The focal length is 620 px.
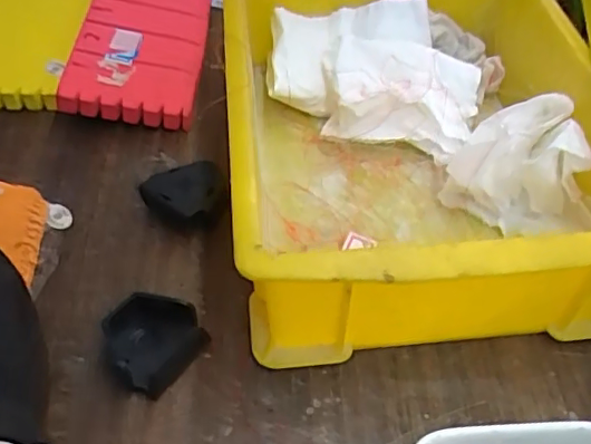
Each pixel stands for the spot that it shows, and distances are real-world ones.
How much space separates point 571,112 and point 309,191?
5.32 inches

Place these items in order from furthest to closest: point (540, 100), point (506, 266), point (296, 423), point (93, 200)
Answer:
point (93, 200), point (540, 100), point (296, 423), point (506, 266)

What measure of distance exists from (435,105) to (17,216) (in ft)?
0.72

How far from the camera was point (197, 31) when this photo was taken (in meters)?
0.42

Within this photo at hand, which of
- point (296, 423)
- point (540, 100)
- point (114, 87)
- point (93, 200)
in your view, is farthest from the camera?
point (114, 87)

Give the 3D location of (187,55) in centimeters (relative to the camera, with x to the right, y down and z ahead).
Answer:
(-6.8, -10.5, 40.6)

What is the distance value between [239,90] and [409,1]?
16.6 cm

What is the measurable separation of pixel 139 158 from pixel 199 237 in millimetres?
70

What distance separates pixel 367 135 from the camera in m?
0.34

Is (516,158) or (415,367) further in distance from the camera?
(516,158)

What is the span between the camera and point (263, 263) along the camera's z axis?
21.0 centimetres

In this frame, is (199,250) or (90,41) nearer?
(199,250)

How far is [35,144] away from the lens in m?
0.37

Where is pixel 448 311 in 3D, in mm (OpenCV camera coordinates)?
(61, 36, 243)

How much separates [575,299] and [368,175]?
13.1 centimetres

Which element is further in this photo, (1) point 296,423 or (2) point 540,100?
(2) point 540,100

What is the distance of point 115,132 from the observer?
0.37 metres

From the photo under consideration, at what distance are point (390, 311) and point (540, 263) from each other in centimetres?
6.0

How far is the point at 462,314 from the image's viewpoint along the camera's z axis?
247mm

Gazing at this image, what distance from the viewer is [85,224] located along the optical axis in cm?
32.4

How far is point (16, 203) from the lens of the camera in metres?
0.32

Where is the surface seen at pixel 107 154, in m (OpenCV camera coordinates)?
(-0.106, -0.038, 0.362)

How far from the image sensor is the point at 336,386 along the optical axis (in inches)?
10.26
